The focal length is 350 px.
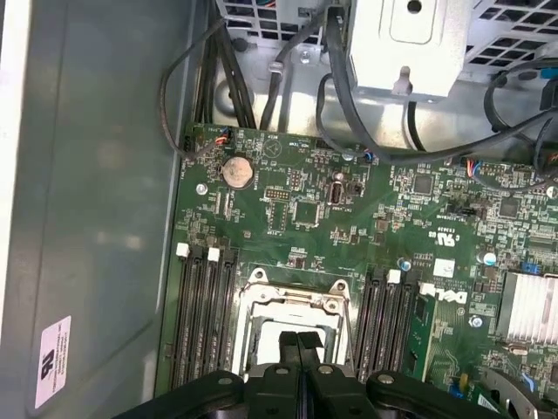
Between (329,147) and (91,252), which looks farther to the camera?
(329,147)

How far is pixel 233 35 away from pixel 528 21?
0.17 metres

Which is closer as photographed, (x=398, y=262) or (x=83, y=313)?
(x=83, y=313)

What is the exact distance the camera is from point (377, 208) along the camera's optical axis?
23.4 cm

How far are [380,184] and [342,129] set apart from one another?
0.05m

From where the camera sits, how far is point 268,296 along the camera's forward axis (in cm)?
23.4

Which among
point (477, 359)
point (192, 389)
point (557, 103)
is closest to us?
point (192, 389)

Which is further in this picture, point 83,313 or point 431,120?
point 431,120

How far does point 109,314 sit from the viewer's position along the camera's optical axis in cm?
17.2

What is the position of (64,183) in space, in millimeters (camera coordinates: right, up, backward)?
(-77, 11, -124)

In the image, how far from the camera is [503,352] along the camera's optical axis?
0.23 meters

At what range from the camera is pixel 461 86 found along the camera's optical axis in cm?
24.1

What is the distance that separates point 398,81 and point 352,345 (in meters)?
0.17

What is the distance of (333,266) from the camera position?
0.24 m

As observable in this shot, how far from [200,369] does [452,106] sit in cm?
25.7

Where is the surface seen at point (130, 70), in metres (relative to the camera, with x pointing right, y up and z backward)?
(-0.069, 0.067, -0.160)

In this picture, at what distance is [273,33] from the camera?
22.9cm

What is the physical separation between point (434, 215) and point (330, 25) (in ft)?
0.46

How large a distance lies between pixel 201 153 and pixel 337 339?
15.4 centimetres

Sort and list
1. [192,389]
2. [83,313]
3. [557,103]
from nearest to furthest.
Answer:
1. [192,389]
2. [83,313]
3. [557,103]

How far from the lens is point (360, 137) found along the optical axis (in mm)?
185

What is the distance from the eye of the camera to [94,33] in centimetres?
13.0

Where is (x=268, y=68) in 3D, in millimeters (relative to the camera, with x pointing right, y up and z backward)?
(-6, 104, -245)
